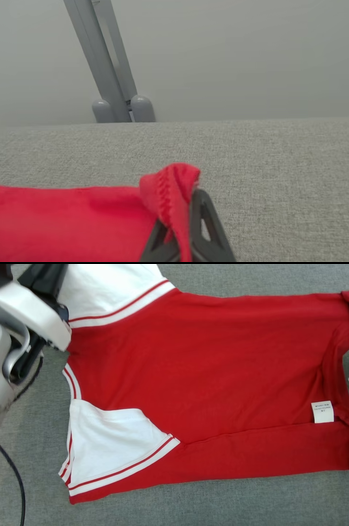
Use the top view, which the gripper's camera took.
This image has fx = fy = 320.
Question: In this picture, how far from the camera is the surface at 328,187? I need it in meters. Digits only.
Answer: 0.191

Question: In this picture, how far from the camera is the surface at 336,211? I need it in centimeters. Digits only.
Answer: 17.5

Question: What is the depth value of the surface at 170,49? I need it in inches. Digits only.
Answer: 21.6

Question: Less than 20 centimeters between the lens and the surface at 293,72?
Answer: No.

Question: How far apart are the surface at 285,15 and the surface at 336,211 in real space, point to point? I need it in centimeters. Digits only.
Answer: 36.5

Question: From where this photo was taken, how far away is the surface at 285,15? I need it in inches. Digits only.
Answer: 18.5

